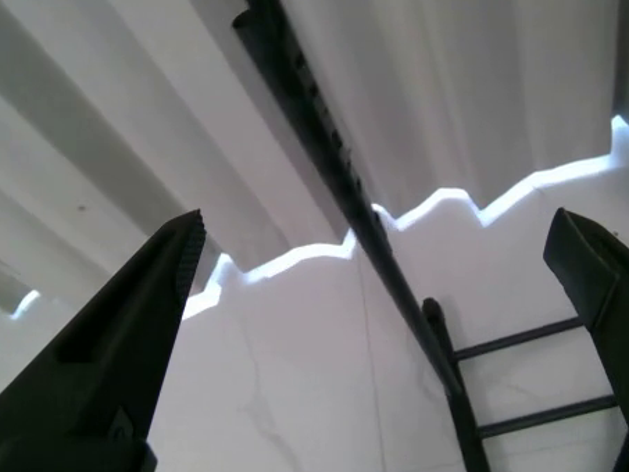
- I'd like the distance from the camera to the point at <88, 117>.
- about 843 mm
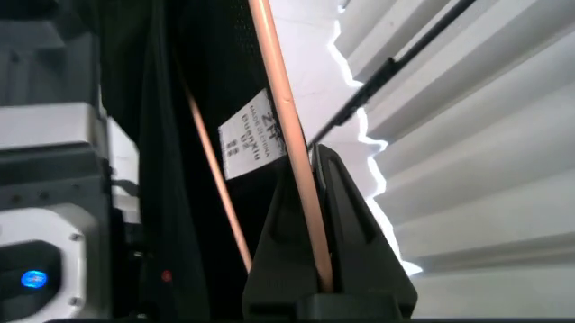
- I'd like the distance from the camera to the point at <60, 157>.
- about 320 mm
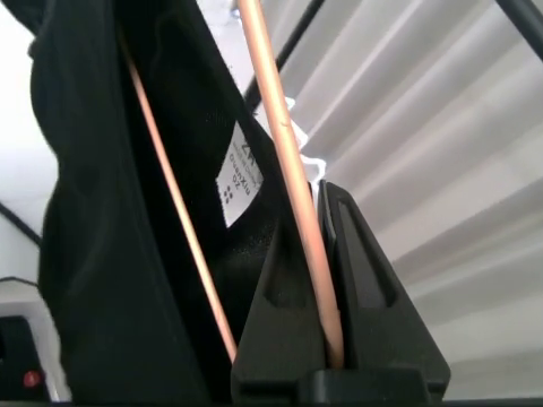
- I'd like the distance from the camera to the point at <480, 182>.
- about 850 mm
